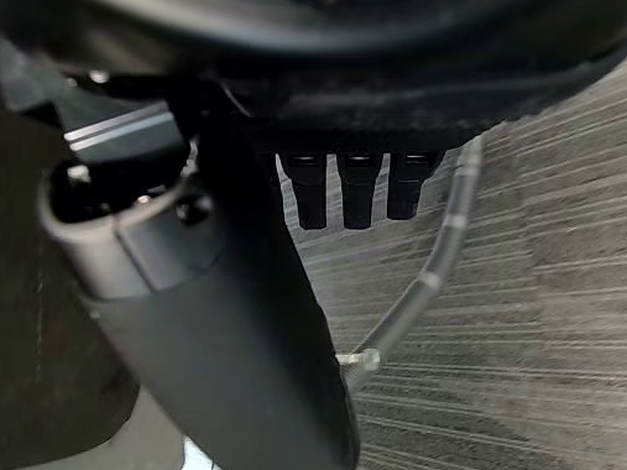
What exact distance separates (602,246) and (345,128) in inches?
24.14

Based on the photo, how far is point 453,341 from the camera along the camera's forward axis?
67.8cm

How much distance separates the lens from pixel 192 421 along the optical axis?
62 millimetres

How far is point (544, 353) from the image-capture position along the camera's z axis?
565mm

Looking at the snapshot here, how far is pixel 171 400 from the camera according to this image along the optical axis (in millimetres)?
60

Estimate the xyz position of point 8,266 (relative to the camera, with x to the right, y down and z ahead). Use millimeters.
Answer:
(-105, 11, 133)

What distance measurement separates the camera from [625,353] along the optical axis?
1.610ft

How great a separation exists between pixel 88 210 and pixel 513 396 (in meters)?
0.705

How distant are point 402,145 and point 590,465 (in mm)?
664

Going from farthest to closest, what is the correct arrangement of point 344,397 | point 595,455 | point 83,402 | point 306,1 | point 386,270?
point 386,270
point 595,455
point 83,402
point 344,397
point 306,1

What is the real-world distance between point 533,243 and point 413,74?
2.138ft

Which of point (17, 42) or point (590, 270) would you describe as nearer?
point (17, 42)

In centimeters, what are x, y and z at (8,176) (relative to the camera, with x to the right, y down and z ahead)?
(-10.6, -2.0, 13.6)

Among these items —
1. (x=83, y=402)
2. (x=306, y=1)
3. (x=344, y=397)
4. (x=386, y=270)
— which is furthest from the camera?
(x=386, y=270)

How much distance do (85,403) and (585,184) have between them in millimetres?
663

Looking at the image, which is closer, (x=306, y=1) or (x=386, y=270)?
(x=306, y=1)

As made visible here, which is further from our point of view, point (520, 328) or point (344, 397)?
point (520, 328)

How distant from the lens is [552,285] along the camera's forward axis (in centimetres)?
56.9

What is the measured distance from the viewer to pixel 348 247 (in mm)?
876

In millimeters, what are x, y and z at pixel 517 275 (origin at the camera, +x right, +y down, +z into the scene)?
(344, 68, 609)

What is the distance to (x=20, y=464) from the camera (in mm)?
129

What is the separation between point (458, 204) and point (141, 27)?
0.663 meters

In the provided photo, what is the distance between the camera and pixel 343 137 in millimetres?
97
